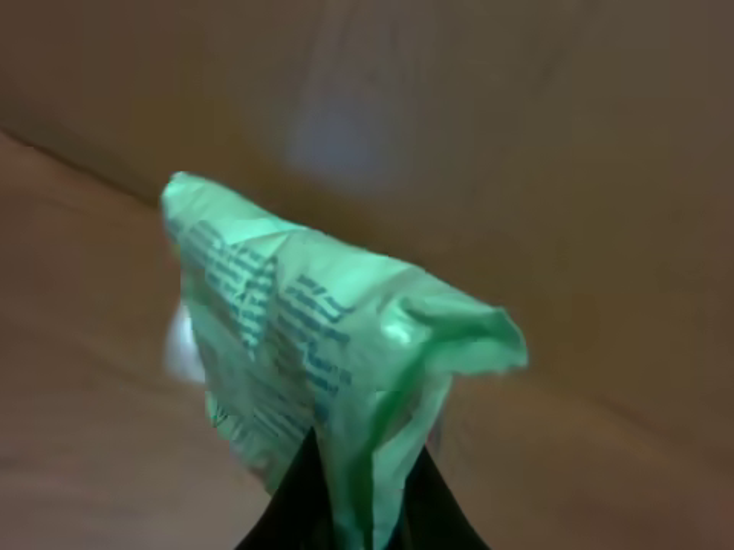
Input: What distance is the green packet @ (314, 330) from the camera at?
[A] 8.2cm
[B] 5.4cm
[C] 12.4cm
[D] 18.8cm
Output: [A] 8.2cm
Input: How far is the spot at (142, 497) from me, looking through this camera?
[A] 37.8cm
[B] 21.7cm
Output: [A] 37.8cm
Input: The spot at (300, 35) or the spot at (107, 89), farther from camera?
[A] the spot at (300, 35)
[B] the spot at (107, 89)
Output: [B] the spot at (107, 89)
